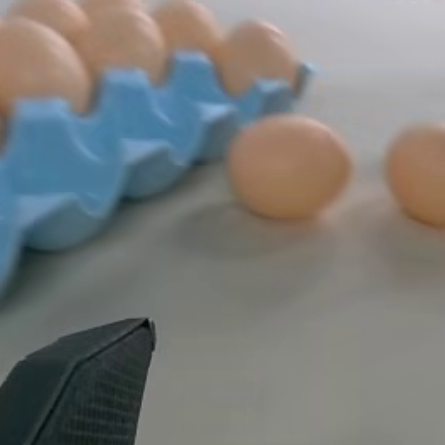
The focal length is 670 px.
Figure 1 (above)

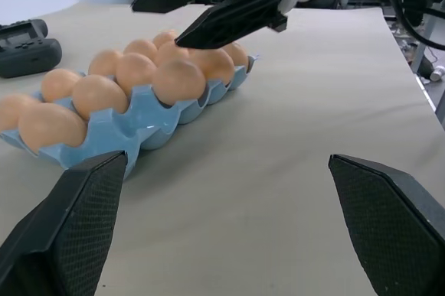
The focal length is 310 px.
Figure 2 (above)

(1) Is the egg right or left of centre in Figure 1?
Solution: Right.
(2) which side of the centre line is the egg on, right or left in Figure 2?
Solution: Left.
